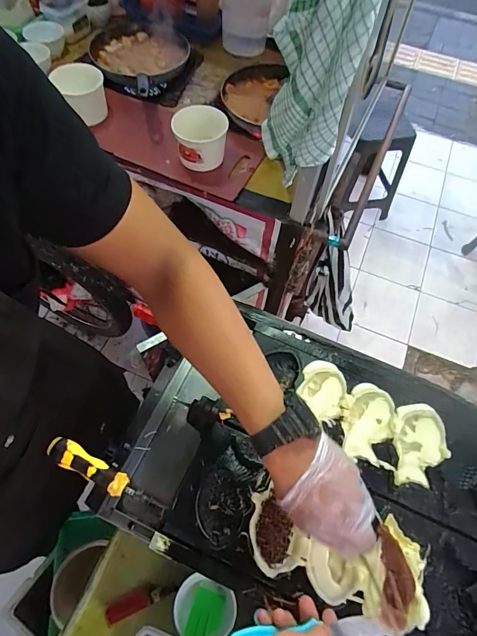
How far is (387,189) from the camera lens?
6.192ft

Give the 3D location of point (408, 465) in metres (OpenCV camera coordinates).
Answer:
(0.248, 0.215, 0.553)

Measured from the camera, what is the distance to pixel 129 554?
2.078 feet

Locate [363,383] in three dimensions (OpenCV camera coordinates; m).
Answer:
(0.199, 0.105, 0.603)

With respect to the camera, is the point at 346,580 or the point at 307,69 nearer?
the point at 307,69

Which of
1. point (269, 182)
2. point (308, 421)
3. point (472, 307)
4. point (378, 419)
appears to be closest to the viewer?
point (308, 421)

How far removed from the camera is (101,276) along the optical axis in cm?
119.9

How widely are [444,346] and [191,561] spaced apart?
152.4cm

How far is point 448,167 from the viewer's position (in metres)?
2.141

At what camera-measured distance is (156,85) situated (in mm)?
909

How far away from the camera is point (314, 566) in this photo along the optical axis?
0.479 metres

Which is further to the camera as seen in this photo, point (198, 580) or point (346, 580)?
point (198, 580)

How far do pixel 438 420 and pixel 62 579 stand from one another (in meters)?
0.741

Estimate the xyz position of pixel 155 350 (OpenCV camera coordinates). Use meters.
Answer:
(-0.186, 0.073, 0.850)

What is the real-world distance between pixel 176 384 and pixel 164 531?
21.4cm

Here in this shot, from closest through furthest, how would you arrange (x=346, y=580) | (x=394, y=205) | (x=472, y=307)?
(x=346, y=580)
(x=472, y=307)
(x=394, y=205)

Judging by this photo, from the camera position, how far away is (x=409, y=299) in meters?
1.770

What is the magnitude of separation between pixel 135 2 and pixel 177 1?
0.108 metres

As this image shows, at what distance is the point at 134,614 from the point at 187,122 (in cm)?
85.0

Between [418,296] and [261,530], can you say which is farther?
[418,296]

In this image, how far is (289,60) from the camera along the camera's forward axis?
0.511m

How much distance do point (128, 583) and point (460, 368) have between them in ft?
4.990

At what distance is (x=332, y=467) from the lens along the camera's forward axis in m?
0.403
